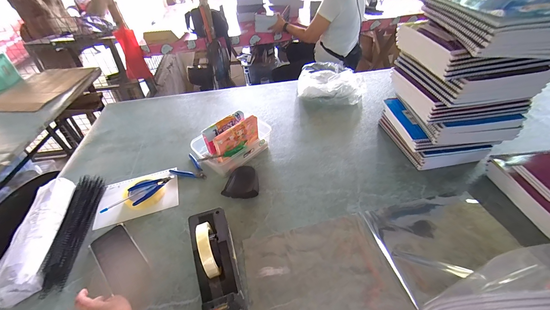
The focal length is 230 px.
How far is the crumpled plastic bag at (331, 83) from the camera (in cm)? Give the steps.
Opposite edges: (298, 78), (366, 90)
Physical size across the line of sight ~ 30.0 cm
Size in the image = sqrt((366 - 298)**2 + (90 - 78)**2) = 69 px
Depth = focal length * physical size / size in the image = 230 * 30.0 / 69 = 100.0 cm
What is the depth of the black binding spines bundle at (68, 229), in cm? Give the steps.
Opposite edges: (97, 176), (43, 297)
Physical size across the line of sight ~ 35.0 cm
Size in the image = sqrt((97 - 43)**2 + (297 - 176)**2) = 133 px
Depth = focal length * physical size / size in the image = 230 * 35.0 / 133 = 60.5 cm
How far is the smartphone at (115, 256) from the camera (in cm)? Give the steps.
Opposite edges: (107, 231), (137, 294)
Physical size across the line of sight ~ 15.7 cm
Size in the image = sqrt((137 - 107)**2 + (294 - 231)**2) = 70 px
Depth = focal length * physical size / size in the image = 230 * 15.7 / 70 = 51.6 cm
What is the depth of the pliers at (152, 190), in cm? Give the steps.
Opposite edges: (130, 199), (172, 175)
Physical size across the line of sight ~ 13.9 cm
Size in the image = sqrt((172 - 130)**2 + (199 - 175)**2) = 48 px
Depth = focal length * physical size / size in the image = 230 * 13.9 / 48 = 66.6 cm
